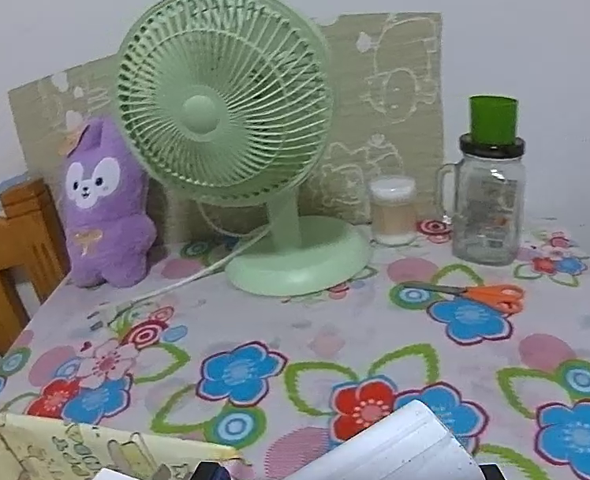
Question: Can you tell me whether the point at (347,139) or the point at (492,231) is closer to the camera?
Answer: The point at (492,231)

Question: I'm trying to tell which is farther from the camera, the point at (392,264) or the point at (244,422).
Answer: The point at (392,264)

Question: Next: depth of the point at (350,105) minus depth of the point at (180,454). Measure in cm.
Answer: About 38.8 cm

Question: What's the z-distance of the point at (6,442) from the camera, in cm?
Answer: About 26.7 cm

